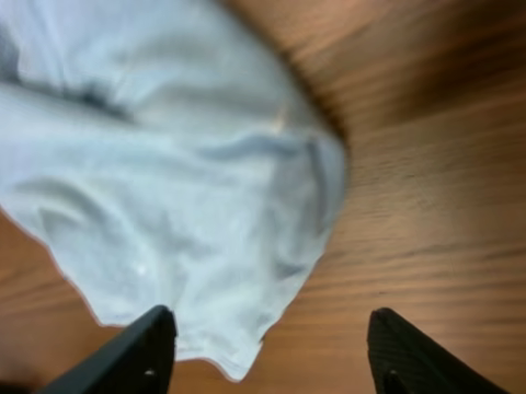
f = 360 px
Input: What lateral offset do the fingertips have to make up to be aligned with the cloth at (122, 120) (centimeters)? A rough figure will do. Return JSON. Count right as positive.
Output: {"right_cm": -7}
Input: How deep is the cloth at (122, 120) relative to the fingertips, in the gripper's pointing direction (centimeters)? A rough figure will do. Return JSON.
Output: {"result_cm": 8}
